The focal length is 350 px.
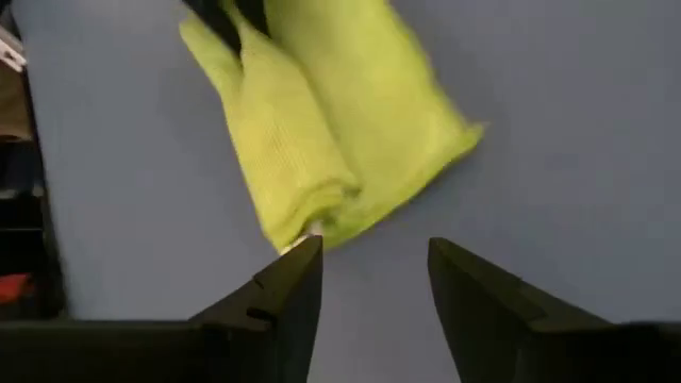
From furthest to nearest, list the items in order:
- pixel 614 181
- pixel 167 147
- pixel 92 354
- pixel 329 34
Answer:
pixel 167 147
pixel 329 34
pixel 614 181
pixel 92 354

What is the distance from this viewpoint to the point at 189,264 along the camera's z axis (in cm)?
23.2

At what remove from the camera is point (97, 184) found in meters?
0.309

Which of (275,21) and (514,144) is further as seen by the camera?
(275,21)

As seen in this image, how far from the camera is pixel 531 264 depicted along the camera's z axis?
12.6 centimetres

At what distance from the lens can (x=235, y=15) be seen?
178 millimetres

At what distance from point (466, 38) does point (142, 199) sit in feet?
0.830

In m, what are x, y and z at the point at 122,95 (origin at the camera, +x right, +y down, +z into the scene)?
(-0.189, -0.086, 0.297)

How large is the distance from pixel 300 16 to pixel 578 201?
15.3cm

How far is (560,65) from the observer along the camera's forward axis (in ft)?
0.416

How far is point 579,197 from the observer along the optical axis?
120 mm

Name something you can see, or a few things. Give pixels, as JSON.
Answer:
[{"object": "towel", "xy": [320, 139]}]

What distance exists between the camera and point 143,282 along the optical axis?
26.0 centimetres

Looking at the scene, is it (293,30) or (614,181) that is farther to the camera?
(293,30)

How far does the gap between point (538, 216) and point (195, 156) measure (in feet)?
0.687

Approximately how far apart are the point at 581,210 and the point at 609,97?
1.58 inches

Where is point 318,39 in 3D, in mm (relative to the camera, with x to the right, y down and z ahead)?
(-11, -79, 175)

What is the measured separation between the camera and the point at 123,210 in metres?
0.282
